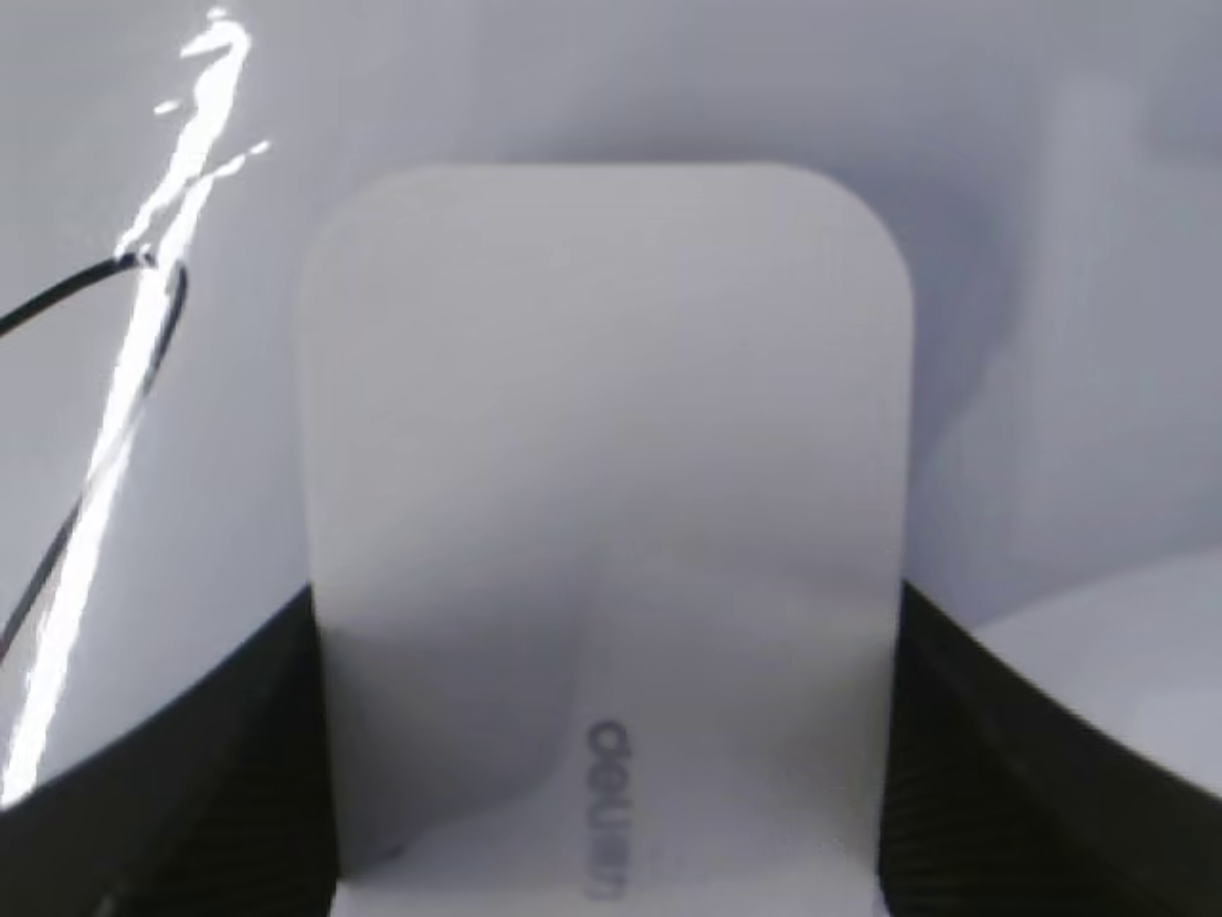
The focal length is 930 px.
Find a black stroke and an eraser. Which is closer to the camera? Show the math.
Black stroke: pixel (81, 285), depth ≈ 14.5 cm
Eraser: pixel (606, 478), depth ≈ 9.5 cm
Depths: 9.5 < 14.5
Answer: eraser
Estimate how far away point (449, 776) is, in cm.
10.2
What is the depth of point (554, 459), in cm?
9.5
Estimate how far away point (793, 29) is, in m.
0.117
